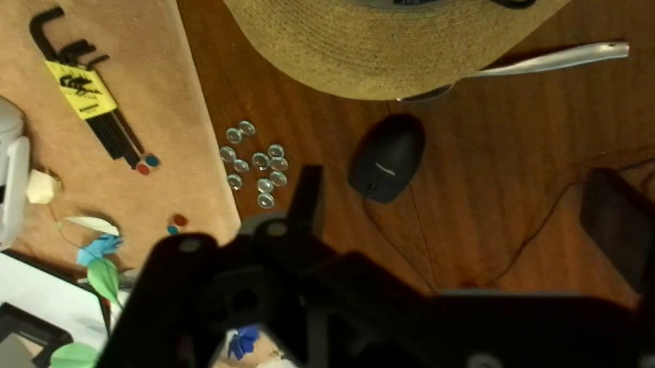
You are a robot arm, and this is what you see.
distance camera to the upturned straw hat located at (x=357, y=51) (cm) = 34.3
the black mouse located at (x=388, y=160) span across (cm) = 6.5
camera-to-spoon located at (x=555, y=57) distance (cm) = 43.1
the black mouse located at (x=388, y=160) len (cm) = 10.5
